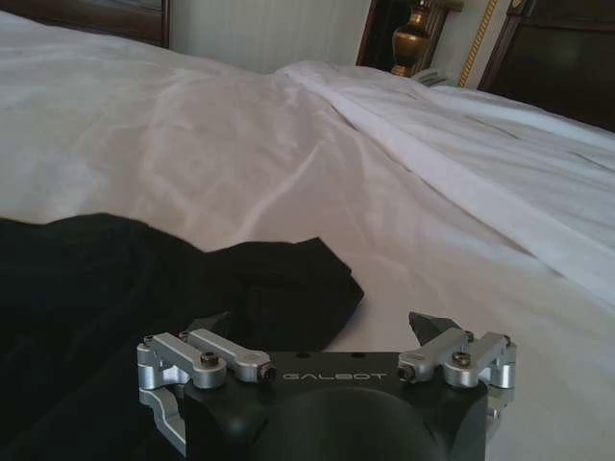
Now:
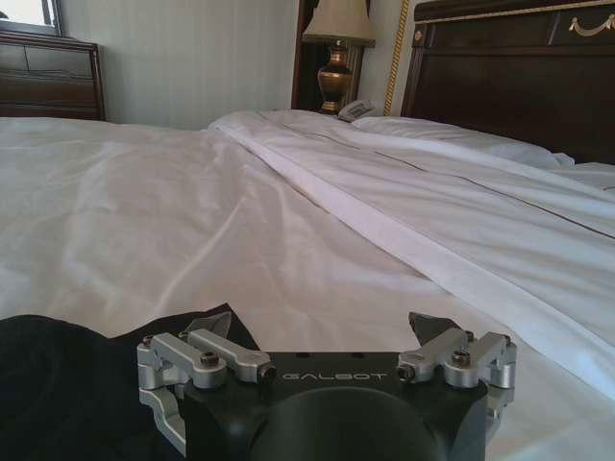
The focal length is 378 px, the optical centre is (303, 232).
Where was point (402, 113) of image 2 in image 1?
[479, 88]
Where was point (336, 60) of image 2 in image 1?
[416, 21]
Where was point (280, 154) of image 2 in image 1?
[359, 104]
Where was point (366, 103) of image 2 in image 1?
[440, 72]
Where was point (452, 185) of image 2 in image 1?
[562, 159]
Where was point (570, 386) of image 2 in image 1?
out of view
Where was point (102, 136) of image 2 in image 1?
[173, 63]
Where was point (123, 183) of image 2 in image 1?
[199, 107]
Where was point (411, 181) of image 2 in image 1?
[512, 150]
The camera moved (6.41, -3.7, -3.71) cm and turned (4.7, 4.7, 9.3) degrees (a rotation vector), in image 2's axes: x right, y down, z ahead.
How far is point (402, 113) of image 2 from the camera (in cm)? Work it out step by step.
Same point in image 1: (479, 88)
Lens distortion: small
Without the rotation = (479, 88) rotated by (-4.7, -4.7, -9.3) degrees = (417, 104)
Disparity in x = 417 - 402 = 15 px
Pixels from centre = 417 - 303 = 114 px
Depth = (focal length * move right - pixels from centre * move ahead) / disparity = (378 * 6.41 - 114 * (-3.71)) / 15 = (2422.98 - (-422.94)) / 15 = 2845.92 / 15 = 189.7 cm
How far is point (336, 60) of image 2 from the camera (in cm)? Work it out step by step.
Same point in image 1: (416, 21)
Lens distortion: small
Without the rotation = (416, 21) rotated by (-4.7, -4.7, -9.3) degrees = (348, 51)
Disparity in x = 348 - 336 = 12 px
Pixels from centre = 348 - 303 = 45 px
Depth = (focal length * move right - pixels from centre * move ahead) / disparity = (378 * 6.41 - 45 * (-3.71)) / 12 = (2422.98 - (-166.95)) / 12 = 2589.93 / 12 = 215.8 cm
